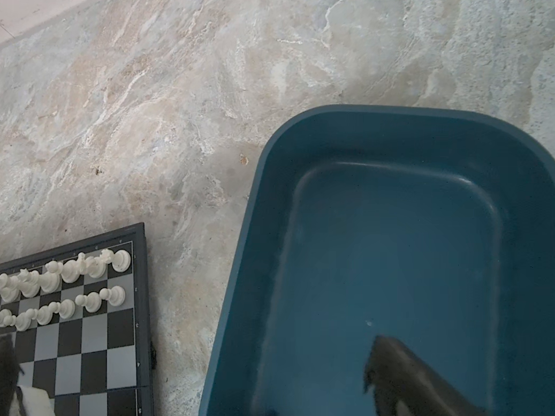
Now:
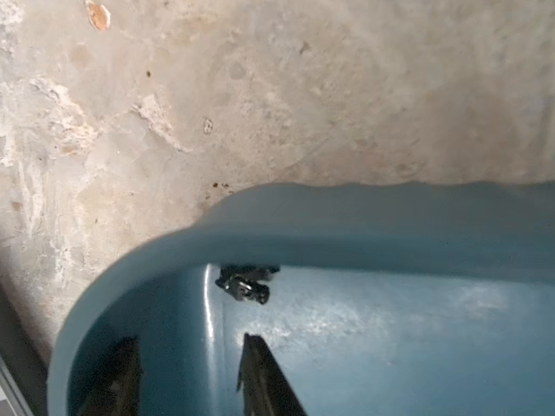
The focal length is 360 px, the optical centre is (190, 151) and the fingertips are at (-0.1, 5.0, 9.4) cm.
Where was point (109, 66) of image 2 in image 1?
[241, 178]
